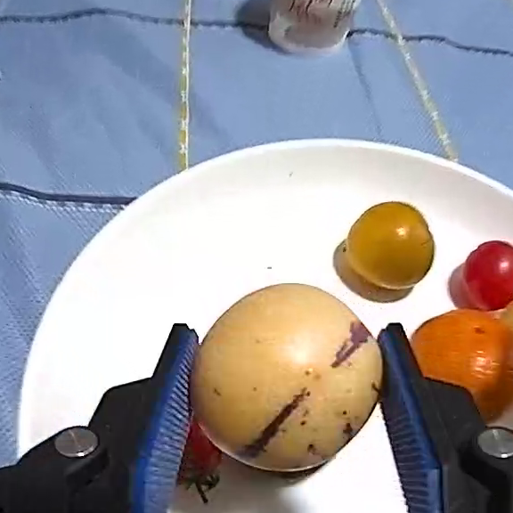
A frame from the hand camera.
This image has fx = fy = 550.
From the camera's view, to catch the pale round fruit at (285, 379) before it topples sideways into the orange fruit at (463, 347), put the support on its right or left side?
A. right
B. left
A. right
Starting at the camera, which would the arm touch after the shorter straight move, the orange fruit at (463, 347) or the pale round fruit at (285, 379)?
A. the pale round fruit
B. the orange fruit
A. the pale round fruit
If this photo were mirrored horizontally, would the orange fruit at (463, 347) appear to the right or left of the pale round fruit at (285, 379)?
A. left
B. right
A. left
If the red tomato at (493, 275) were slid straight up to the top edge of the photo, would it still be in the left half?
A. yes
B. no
B. no
